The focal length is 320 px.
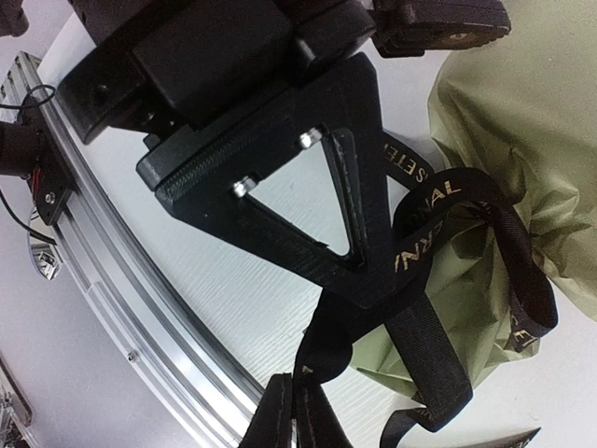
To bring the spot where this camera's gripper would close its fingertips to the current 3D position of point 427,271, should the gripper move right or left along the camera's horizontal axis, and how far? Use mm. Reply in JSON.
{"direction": "right", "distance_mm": 57}

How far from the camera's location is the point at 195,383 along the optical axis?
0.829 feet

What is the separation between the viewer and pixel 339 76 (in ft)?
0.26

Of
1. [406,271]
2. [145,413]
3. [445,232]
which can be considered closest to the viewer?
[406,271]

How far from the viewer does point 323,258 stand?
0.10 m

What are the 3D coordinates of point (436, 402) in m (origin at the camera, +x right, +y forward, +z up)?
(0.071, 0.131, -0.088)

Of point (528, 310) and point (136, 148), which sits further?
point (136, 148)

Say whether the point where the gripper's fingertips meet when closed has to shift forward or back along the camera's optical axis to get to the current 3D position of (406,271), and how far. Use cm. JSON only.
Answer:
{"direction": "forward", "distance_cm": 3.2}

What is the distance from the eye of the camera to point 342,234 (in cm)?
22.8

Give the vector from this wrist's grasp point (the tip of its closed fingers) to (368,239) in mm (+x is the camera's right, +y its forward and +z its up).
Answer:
(23, 10, 46)

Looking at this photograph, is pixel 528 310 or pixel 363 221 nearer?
pixel 363 221

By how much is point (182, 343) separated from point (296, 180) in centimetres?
17.0

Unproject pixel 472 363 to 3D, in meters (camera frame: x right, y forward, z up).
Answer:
(0.092, 0.136, -0.071)

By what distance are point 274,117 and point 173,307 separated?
230 mm

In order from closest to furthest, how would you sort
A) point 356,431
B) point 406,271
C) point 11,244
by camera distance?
1. point 356,431
2. point 406,271
3. point 11,244

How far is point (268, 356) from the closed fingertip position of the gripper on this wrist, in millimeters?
164

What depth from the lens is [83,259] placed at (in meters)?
0.29

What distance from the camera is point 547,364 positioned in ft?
0.60

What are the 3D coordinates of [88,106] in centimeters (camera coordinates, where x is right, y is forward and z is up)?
(-3.9, 5.0, 2.2)

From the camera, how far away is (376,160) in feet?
0.30

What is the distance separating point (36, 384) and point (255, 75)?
0.55 m

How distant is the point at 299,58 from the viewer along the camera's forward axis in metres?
0.06

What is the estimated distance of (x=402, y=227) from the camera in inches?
5.88

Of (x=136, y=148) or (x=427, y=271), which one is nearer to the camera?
(x=427, y=271)

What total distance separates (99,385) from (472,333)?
371 millimetres

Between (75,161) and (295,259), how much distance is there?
1.068 feet

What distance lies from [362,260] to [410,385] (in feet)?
0.37
